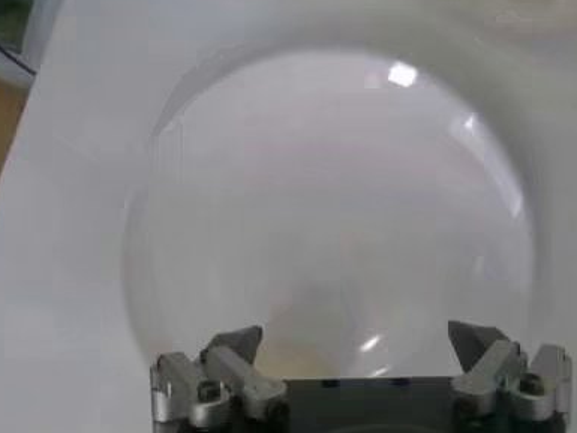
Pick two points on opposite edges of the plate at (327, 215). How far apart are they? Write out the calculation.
Real size ≈ 30.3 cm
Edges: (131, 214), (528, 214)
Size in the image = 528 - 131 = 397 px
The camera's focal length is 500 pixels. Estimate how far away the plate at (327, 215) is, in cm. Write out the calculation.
Depth = focal length × real size / size in the image = 500 × 30.3 / 397 = 38.2 cm
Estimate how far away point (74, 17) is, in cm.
37.2
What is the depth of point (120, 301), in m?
0.366
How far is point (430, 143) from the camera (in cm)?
39.1
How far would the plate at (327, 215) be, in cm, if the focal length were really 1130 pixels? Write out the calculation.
Depth = focal length × real size / size in the image = 1130 × 30.3 / 397 = 86.2 cm
